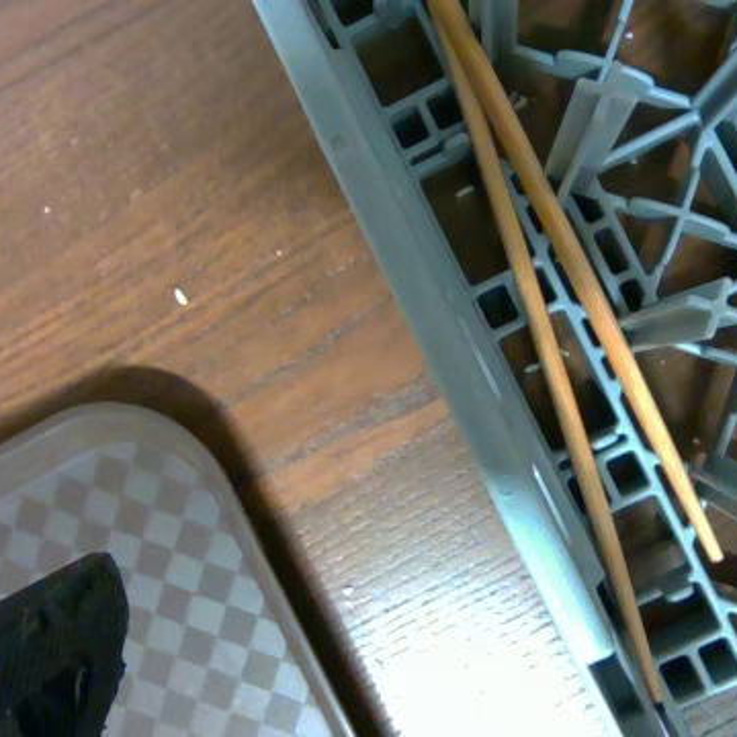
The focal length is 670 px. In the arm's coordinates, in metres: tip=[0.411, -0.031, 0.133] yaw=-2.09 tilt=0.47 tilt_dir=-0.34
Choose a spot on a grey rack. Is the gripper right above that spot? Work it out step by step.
Grey rack: at (439, 289)
Going straight down, the gripper lands at: (470, 478)
Offset right in the image: about -0.002 m
Offset up in the image: about 0.053 m
Image right, in the arm's axes = (cos(yaw), sin(yaw)) = (cos(-2.09), sin(-2.09)) = (-0.496, -0.868)
Image up, in the arm's axes = (-sin(yaw), cos(yaw)) = (0.868, -0.496)
Move = offset right * image right + offset up * image up = -0.002 * (-0.496, -0.868) + 0.053 * (0.868, -0.496) = (0.047, -0.025) m
New position = tip + move = (0.411, -0.031) + (0.047, -0.025) = (0.458, -0.056) m
Distance to move = sqrt(0.047^2 + (-0.025)^2) = 0.053 m
Lined up (within 0.02 m)? 0.053 >= 0.02, so no
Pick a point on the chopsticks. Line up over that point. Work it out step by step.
Chopsticks: at (604, 322)
Going straight down, the gripper lands at: (470, 478)
Offset right in the image: about 0.043 m
Offset up in the image: about 0.052 m
Image right, in the arm's axes = (cos(yaw), sin(yaw)) = (cos(-2.09), sin(-2.09)) = (-0.496, -0.868)
Image up, in the arm's axes = (-sin(yaw), cos(yaw)) = (0.868, -0.496)
Move = offset right * image right + offset up * image up = 0.043 * (-0.496, -0.868) + 0.052 * (0.868, -0.496) = (0.024, -0.063) m
New position = tip + move = (0.411, -0.031) + (0.024, -0.063) = (0.435, -0.094) m
Distance to move = sqrt(0.024^2 + (-0.063)^2) = 0.067 m
Already lined up (within 0.02 m)? 0.067 >= 0.02, so no
